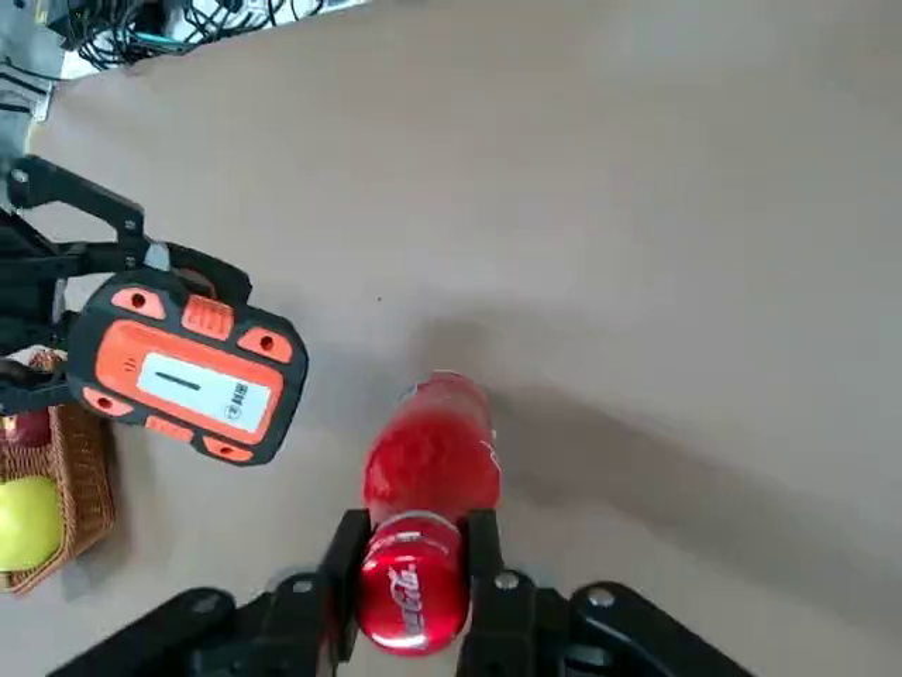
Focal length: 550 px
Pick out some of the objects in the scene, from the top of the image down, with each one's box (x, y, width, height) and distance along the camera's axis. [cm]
- brown wicker basket: [0, 351, 114, 243]; 66.7 cm
- dark red fruit: [0, 409, 51, 38]; 68.5 cm
- yellow-green apple: [0, 475, 63, 96]; 63.2 cm

